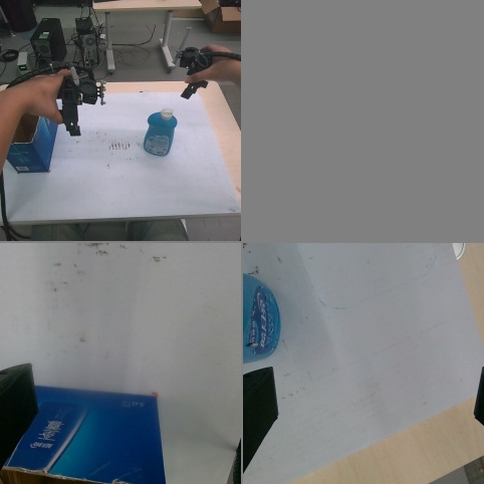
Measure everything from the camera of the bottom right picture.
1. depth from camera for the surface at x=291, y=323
11.1 inches.
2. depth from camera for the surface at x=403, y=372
12.4 inches.
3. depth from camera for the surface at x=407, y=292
11.9 inches.
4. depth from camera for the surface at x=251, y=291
7.1 inches.
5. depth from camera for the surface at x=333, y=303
11.3 inches.
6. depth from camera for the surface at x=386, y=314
11.9 inches.
